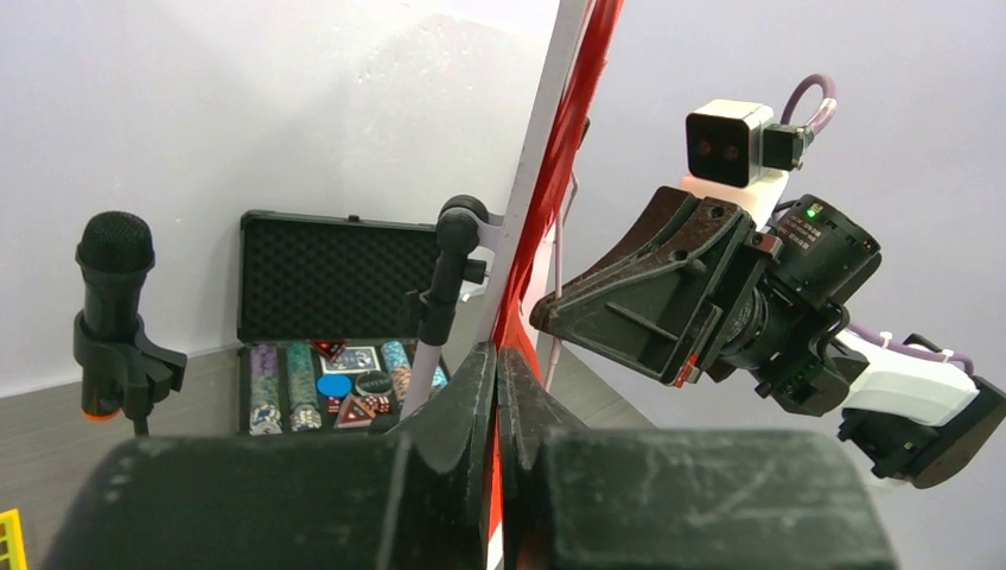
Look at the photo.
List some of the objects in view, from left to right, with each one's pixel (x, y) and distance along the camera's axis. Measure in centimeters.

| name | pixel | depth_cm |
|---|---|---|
| black microphone | [115, 253] | 38.0 |
| black foam-lined case | [303, 278] | 83.7 |
| poker chip | [329, 385] | 78.1 |
| poker chip | [370, 384] | 80.5 |

